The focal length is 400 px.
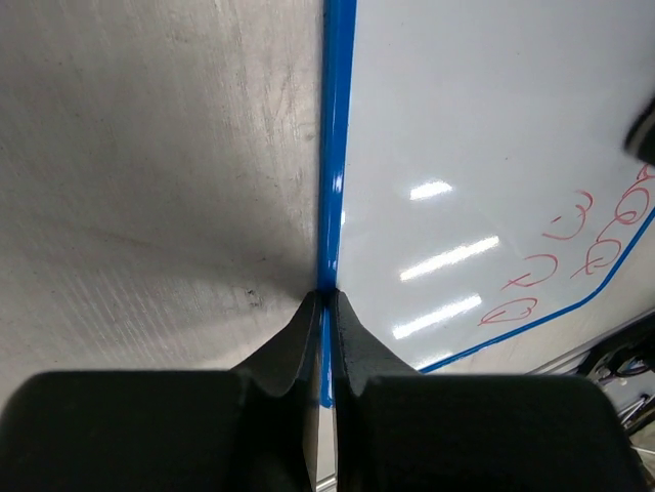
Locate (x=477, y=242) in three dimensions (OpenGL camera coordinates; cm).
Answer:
(6.7, 0.6, -17.3)

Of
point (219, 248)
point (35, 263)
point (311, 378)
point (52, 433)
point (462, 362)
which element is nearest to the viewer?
point (52, 433)

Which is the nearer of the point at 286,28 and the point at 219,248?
the point at 286,28

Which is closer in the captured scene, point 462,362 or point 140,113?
point 140,113

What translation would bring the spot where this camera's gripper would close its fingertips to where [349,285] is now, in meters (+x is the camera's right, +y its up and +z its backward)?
(0.013, 0.006, -0.008)

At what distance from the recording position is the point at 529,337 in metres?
0.27

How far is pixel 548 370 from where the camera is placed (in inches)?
13.27

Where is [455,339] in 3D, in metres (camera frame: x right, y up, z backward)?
(0.078, -0.047, -0.231)

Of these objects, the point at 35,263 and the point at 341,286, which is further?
the point at 341,286

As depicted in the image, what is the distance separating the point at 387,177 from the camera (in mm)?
127

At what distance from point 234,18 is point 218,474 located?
0.09 meters

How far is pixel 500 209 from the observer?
0.16 meters

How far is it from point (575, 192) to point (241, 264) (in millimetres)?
151

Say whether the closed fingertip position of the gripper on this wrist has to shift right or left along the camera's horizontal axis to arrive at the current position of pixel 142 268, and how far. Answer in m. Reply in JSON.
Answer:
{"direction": "left", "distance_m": 0.049}

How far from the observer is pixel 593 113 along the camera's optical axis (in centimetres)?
14.6

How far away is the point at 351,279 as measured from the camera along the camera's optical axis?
0.15 metres

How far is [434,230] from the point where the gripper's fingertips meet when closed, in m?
0.05

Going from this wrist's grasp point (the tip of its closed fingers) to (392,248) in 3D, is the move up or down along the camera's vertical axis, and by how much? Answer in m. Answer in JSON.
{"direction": "up", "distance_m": 0.020}

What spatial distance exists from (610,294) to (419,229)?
21.7 centimetres

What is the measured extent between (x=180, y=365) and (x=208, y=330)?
1.9cm

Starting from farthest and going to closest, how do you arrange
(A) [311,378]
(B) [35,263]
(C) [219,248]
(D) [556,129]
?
1. (D) [556,129]
2. (C) [219,248]
3. (B) [35,263]
4. (A) [311,378]

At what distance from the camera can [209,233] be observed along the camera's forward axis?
0.12 metres

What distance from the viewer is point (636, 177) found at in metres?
0.19

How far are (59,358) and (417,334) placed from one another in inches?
6.05

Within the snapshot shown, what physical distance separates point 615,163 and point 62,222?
208mm

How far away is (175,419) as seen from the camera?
3.2cm

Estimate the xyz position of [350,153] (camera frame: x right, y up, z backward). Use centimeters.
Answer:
(0.8, 2.9, -11.6)
